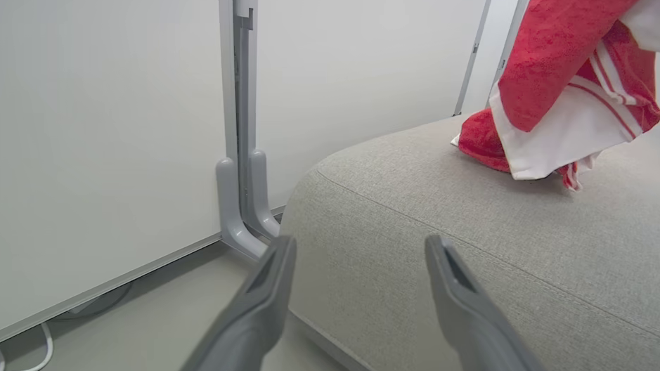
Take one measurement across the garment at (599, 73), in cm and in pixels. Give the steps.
True size ≈ 15.3 cm
Endpoints: (518, 31), (656, 103)
Size in the image = √((656 - 518)² + (103 - 31)²) = 156 px
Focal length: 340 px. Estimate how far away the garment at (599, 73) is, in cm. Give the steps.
Distance from the camera = focal length · true size / size in the image = 340 · 15.3 / 156 = 33.3 cm
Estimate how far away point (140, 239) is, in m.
0.58
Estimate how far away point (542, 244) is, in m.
0.33
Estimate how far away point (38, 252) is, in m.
0.46
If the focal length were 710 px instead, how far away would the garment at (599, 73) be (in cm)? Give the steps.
Distance from the camera = focal length · true size / size in the image = 710 · 15.3 / 156 = 69.6 cm
